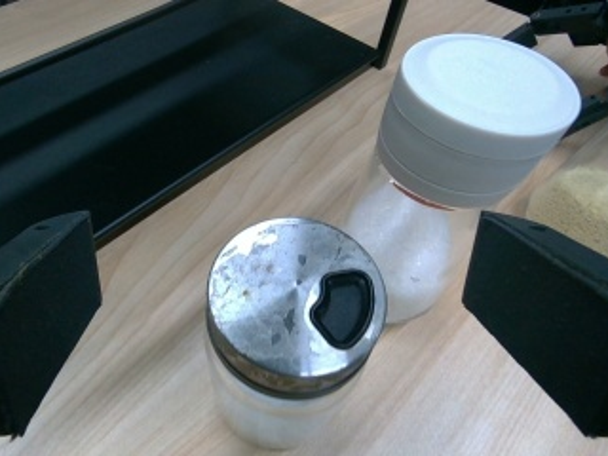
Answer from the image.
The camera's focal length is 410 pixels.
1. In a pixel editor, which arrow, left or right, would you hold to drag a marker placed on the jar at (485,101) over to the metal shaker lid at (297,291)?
left
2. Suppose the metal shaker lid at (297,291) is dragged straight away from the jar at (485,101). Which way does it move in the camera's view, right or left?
left
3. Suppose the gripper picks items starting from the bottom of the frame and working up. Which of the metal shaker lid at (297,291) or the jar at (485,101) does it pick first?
the metal shaker lid
